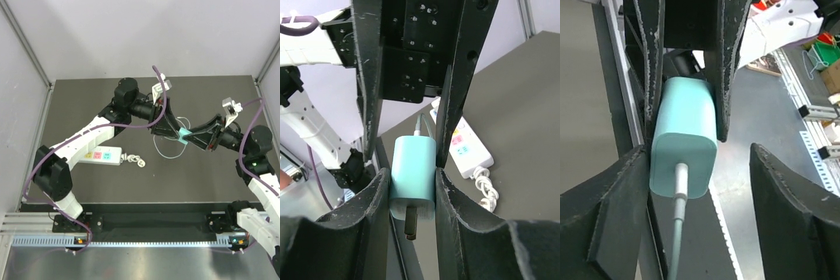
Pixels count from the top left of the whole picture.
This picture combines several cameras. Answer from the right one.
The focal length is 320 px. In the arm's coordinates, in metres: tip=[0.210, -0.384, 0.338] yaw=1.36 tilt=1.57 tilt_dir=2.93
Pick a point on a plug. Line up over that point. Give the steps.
Plug: at (682, 138)
Going straight down, the gripper lands at: (698, 151)
Error right in the picture ≈ -0.017 m
Error up in the picture ≈ -0.008 m, ignoring height (the point only appears above the landing spot because of the viewpoint)
Picture right, in the arm's axes = (cos(yaw), sin(yaw)) = (cos(1.36), sin(1.36)) = (0.209, 0.978)
Picture up, in the arm's axes = (-sin(yaw), cos(yaw)) = (-0.978, 0.209)
Move = error right × picture right + error up × picture up = -0.017 × (0.209, 0.978) + (-0.008) × (-0.978, 0.209) = (0.004, -0.018) m
Goal = tip + move = (0.210, -0.384) + (0.004, -0.018) = (0.214, -0.402) m
Distance to move = √(0.004² + (-0.018)²) = 0.018 m
Lined up before the move (within 0.02 m)? 0.018 < 0.02, so yes
